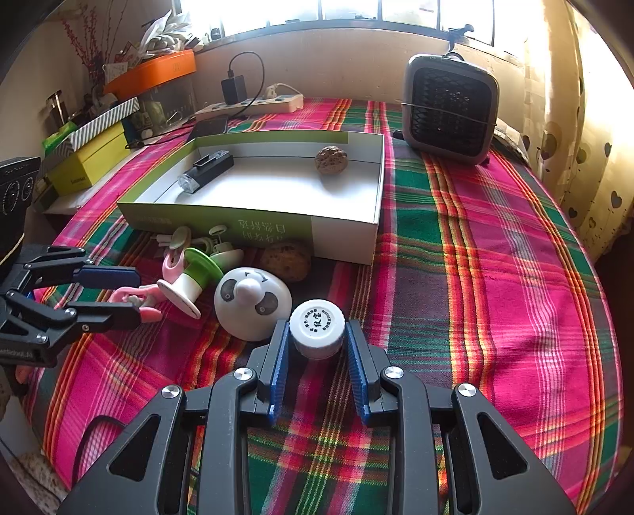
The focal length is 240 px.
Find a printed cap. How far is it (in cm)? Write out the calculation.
Pixel: (316, 330)
Opposite edges: (317, 299), (317, 359)
Size in the image = 359 - 299 = 60 px
Actual size ~ 3.0 cm
Depth = focal length * actual size / size in the image = 240 * 3.0 / 60 = 12.0 cm
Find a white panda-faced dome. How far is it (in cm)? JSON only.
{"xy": [251, 303], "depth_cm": 12.0}
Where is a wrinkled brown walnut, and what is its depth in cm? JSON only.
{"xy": [331, 159], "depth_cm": 21.0}
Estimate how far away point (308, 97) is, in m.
0.50
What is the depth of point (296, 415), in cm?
10.0
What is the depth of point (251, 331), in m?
0.12
